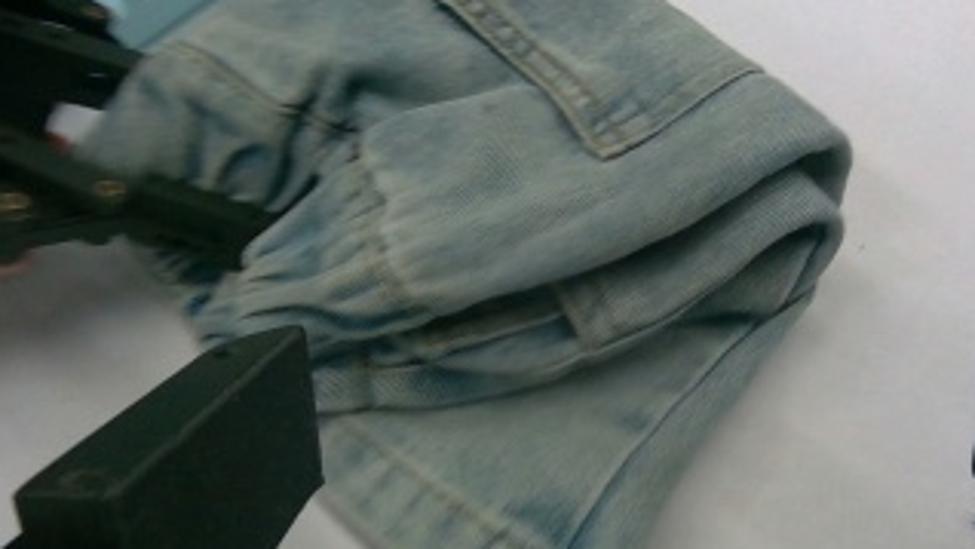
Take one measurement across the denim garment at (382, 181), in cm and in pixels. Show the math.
True span ≈ 17.1 cm
Endpoints: (183, 40), (713, 416)
Span in pixels = √((713 − 183)² + (416 − 40)²) = 650 px
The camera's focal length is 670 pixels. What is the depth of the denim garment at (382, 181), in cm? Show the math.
Distance from the camera = focal length × true span / span in pixels = 670 × 17.1 / 650 = 17.6 cm
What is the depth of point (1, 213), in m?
0.157
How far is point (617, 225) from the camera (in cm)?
15.6
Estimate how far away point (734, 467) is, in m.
0.177
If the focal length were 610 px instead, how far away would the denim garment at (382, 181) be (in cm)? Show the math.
Distance from the camera = focal length × true span / span in pixels = 610 × 17.1 / 650 = 16.0 cm
